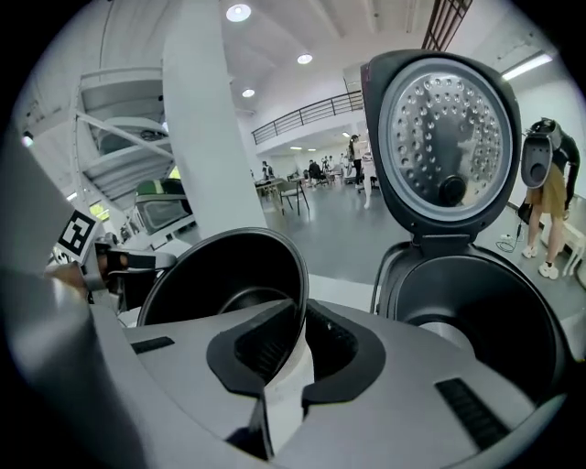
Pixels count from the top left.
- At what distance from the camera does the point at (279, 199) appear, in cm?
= 277.4
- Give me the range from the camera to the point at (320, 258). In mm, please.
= 1478
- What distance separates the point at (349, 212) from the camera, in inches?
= 92.4
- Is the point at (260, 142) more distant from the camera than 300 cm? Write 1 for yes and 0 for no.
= 1
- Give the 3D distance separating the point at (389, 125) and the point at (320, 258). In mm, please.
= 1418
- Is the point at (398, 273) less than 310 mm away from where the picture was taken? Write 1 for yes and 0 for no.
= 1
